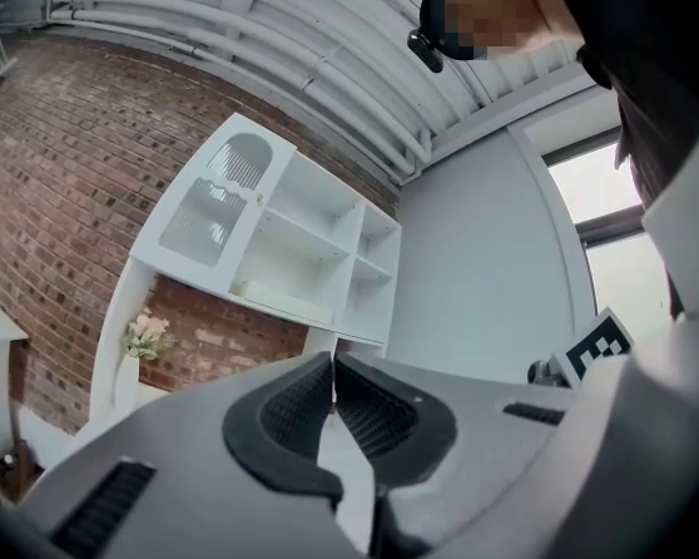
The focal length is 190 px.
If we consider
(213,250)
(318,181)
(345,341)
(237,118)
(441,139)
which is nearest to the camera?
(213,250)

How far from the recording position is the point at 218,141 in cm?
47.2

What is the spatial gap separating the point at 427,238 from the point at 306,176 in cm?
98.7

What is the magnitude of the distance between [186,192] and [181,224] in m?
0.106

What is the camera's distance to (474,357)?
879mm

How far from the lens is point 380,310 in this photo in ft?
3.154

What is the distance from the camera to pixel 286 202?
0.890 meters

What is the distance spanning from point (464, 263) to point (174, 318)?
1522mm

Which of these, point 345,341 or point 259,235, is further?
point 345,341

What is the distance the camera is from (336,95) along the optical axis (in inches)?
37.85

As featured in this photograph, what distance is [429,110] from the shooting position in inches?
46.85

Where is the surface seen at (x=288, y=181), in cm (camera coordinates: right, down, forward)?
(-30.6, -50.1, 85.4)

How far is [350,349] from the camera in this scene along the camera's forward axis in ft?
3.369

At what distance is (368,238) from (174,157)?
4.033ft

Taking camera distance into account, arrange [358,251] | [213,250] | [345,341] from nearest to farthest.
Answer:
[213,250]
[345,341]
[358,251]

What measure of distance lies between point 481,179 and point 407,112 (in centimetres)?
85.8

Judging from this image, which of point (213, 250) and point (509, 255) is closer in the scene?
point (213, 250)

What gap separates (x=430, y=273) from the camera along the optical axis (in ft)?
4.097

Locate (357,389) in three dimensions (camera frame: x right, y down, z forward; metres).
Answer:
(0.005, 0.055, 0.089)

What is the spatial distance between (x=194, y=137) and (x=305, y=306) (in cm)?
109.7

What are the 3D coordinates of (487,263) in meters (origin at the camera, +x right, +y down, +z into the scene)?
(0.799, -0.077, 0.966)

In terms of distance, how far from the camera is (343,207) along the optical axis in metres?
0.994

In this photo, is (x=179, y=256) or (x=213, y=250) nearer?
(x=179, y=256)
